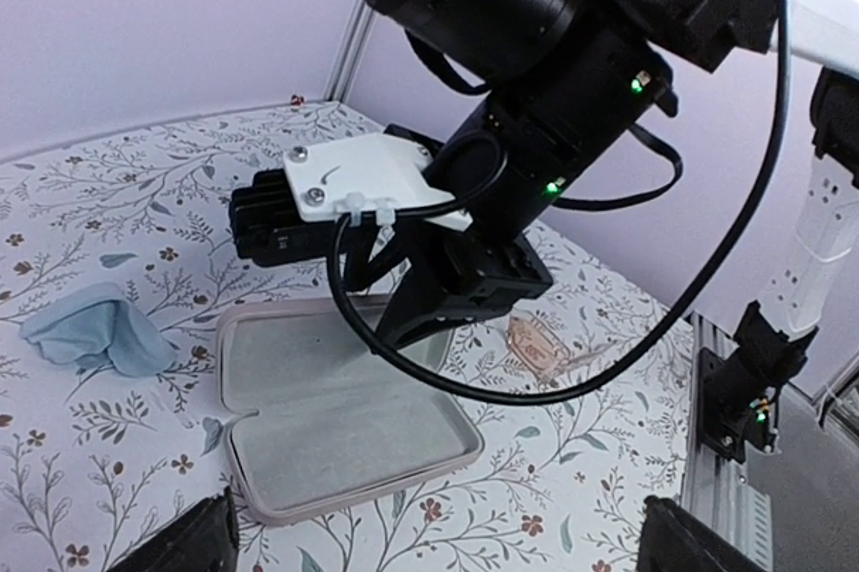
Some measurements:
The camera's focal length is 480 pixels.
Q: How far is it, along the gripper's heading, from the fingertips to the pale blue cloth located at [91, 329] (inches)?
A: 6.3 in
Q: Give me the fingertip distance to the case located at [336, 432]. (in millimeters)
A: 218 mm
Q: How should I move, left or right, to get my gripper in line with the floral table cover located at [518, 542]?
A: right
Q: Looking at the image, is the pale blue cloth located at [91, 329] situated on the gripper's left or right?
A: left
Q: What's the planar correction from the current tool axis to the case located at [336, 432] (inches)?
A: left 2.5 in; down 4.9 in
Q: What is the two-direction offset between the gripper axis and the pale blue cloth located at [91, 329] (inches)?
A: left 8.9 in; down 1.9 in
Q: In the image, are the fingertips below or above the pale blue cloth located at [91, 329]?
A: below
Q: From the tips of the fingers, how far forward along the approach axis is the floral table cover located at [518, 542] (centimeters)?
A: 12.1 cm
